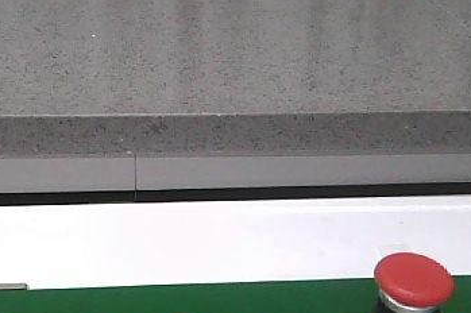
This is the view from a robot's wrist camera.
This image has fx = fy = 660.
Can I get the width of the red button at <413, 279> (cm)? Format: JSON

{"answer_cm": 3.7}

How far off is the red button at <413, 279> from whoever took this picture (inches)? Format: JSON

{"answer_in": 13.2}

